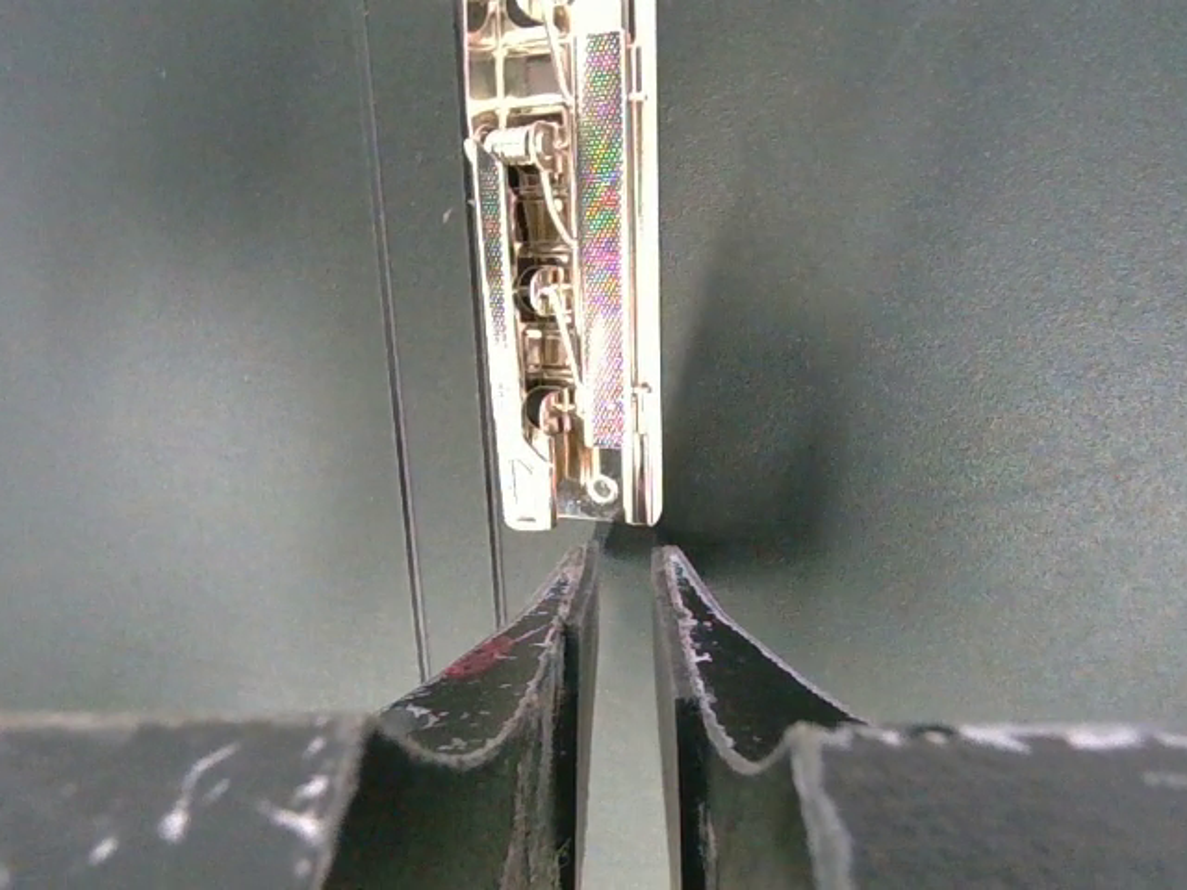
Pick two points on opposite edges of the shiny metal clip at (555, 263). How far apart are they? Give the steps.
Real size ~ 3.3 cm
Endpoints: (478, 265), (658, 262)
Size in the image = sqrt((658 - 478)**2 + (265 - 262)**2) = 180 px
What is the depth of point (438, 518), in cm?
16.5
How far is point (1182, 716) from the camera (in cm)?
13.2
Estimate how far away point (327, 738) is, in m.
0.03
